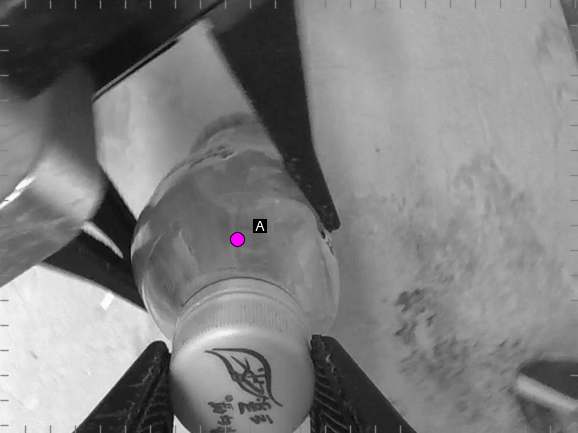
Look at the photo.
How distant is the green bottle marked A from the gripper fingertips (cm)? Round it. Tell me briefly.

Roughly 3 cm.

